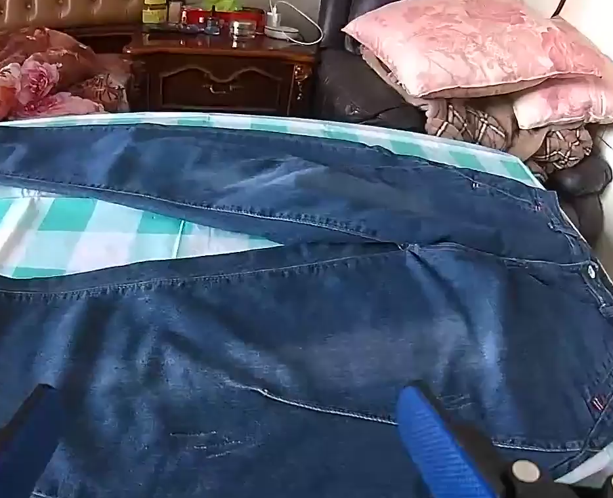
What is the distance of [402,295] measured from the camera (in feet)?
1.211

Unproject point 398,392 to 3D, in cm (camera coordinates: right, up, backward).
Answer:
(7.3, -10.7, -29.1)

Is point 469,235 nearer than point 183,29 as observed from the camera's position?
Yes

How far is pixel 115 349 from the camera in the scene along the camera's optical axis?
0.894 ft

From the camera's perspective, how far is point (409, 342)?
33.0 centimetres

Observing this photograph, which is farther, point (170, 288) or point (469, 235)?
point (469, 235)

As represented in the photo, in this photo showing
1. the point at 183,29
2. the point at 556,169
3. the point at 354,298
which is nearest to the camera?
the point at 354,298

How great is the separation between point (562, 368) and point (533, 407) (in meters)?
0.068

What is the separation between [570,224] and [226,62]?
98.5cm

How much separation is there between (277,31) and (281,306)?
120.2 cm

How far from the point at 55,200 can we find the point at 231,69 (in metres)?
0.855

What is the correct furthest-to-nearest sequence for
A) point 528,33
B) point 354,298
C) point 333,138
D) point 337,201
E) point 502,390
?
point 528,33 > point 333,138 > point 337,201 > point 354,298 > point 502,390

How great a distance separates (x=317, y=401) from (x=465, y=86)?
30.98 inches

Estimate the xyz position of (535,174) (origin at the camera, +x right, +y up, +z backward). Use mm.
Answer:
(613, 199, -936)

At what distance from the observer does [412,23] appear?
34.69 inches

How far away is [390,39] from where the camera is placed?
35.83 inches

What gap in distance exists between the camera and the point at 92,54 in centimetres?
105.9

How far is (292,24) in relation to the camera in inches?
50.11

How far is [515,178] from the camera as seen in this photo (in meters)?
0.639

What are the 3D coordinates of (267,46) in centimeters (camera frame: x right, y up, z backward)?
(-9.9, 63.7, -115.7)

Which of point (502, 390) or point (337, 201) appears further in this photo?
point (337, 201)

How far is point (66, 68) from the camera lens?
0.950 meters

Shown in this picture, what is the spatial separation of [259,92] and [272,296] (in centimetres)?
98.4
